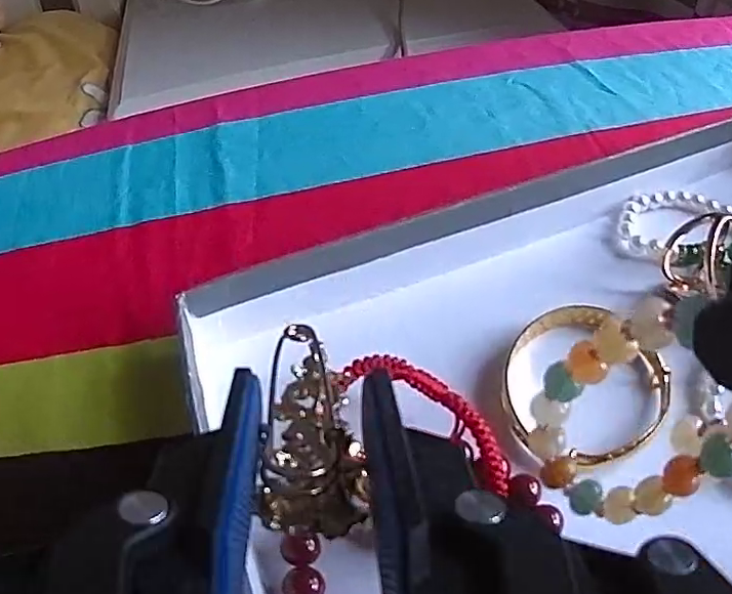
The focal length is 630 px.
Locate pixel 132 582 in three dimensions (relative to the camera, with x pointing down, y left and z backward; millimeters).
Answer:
(36, 28, -69)

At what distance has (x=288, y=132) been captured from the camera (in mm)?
308

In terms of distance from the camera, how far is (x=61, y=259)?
10.25 inches

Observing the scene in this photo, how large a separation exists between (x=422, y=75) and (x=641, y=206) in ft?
0.48

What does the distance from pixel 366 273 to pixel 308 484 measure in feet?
0.39

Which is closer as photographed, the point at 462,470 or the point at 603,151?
the point at 462,470

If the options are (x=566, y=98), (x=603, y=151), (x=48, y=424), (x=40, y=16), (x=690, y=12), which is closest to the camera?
(x=48, y=424)

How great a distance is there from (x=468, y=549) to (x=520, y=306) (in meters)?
0.16

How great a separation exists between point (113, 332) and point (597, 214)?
0.20m

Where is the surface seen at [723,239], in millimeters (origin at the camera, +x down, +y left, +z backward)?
(-19, -138, -216)

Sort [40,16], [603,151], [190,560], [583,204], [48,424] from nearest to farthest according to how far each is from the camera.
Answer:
[190,560] → [48,424] → [583,204] → [603,151] → [40,16]

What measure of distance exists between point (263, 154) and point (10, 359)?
15.3cm

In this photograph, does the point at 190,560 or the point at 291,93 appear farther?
the point at 291,93

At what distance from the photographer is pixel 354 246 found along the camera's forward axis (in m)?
0.22

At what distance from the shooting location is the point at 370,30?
65.9 cm

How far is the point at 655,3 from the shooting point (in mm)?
684

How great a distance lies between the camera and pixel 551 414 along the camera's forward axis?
0.20 metres

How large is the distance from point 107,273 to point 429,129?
0.17 metres

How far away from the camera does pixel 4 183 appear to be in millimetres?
299

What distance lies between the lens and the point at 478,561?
0.08 m

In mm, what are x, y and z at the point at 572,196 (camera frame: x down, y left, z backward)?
(-38, -82, -239)

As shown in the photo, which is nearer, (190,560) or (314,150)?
(190,560)

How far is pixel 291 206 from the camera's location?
27.5 centimetres
